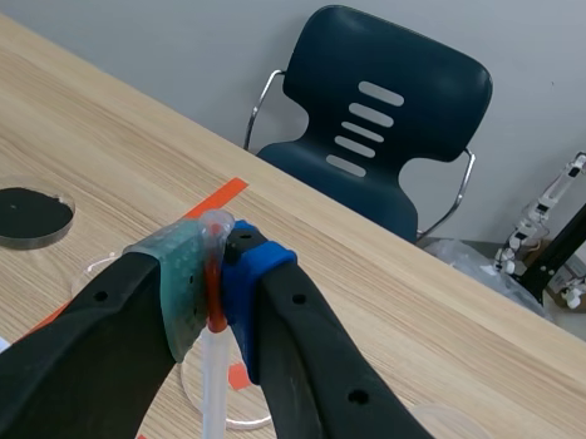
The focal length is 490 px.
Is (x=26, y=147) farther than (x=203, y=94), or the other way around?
(x=203, y=94)

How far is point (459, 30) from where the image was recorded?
132.4cm

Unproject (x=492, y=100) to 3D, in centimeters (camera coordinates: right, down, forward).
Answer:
(58.7, -35.0, 148.9)

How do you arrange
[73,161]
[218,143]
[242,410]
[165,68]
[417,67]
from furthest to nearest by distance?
[165,68]
[417,67]
[218,143]
[73,161]
[242,410]

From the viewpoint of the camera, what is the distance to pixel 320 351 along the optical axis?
2.90 inches

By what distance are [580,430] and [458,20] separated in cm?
110.9

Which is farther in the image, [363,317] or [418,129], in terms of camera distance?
[418,129]

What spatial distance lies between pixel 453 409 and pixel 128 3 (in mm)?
1161

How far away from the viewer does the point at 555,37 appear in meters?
1.354

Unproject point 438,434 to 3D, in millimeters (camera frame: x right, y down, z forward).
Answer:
(121, 180, 411)

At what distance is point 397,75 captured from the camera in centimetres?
112.1

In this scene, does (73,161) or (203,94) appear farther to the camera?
(203,94)

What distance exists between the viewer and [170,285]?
0.098 metres

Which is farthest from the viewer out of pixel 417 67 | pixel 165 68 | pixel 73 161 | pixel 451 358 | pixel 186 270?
pixel 165 68

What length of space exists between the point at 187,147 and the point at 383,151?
73.0 cm

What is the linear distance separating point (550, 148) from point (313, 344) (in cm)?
177.0

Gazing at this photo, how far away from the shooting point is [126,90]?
2.167ft

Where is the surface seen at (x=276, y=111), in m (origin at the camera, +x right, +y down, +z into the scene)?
(-0.046, -0.295, 1.346)

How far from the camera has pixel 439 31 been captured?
52.02 inches

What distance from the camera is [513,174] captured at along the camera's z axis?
170.2 centimetres

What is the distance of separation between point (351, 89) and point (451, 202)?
2.668ft

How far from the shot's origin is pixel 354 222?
604 mm

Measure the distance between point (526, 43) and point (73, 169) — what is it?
128.7 centimetres
